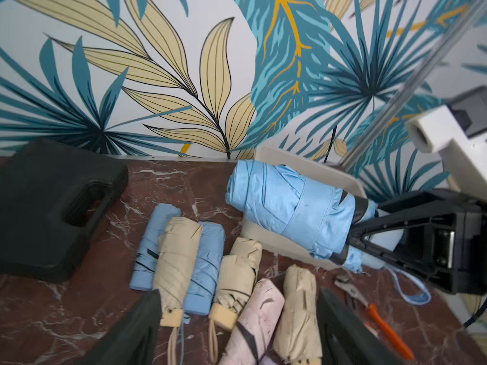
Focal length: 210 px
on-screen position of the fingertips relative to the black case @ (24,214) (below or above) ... below
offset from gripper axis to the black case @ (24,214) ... 0.336 m to the left / 0.102 m down
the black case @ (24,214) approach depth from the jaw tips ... 0.205 m
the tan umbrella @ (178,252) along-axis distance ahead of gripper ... 0.204 m
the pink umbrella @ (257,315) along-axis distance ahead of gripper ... 0.154 m
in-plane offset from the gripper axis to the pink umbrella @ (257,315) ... 0.037 m to the right / 0.264 m down
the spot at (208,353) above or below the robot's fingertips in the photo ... below
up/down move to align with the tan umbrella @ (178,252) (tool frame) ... 0.178 m down
